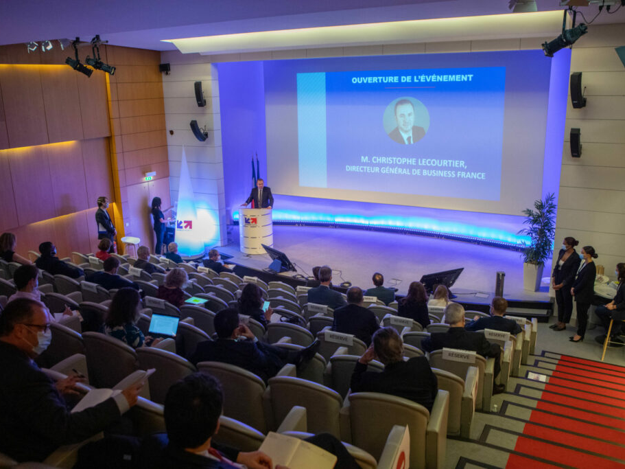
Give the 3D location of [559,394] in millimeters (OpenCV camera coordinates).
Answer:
(2318, 1501, 4959)

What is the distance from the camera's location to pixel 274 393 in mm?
2989

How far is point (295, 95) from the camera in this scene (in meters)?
12.8

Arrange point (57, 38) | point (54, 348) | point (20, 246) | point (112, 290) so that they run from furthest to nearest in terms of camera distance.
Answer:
point (20, 246) → point (57, 38) → point (112, 290) → point (54, 348)

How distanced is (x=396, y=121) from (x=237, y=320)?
30.0 ft

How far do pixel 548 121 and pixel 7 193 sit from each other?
33.4 ft

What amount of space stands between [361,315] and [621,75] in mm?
5882

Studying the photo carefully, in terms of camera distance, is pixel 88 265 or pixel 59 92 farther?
pixel 59 92

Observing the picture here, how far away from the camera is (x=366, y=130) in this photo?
476 inches

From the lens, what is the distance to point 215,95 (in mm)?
11859

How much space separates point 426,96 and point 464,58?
1.09 metres

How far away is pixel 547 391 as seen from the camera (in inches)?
198

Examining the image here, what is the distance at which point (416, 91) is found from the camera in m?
11.4

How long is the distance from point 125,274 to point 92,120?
4.91 m

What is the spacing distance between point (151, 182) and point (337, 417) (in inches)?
408

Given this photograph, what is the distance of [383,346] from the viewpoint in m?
3.03

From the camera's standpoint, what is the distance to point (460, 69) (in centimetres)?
1073

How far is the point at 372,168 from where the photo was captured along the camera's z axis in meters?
12.3

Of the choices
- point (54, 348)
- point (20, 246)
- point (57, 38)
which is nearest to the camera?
point (54, 348)

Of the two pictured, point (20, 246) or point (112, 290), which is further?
point (20, 246)

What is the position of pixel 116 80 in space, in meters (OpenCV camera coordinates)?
(-4.14, -3.25, 11.00)

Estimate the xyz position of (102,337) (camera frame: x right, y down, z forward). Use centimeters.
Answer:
(-131, 64, 325)
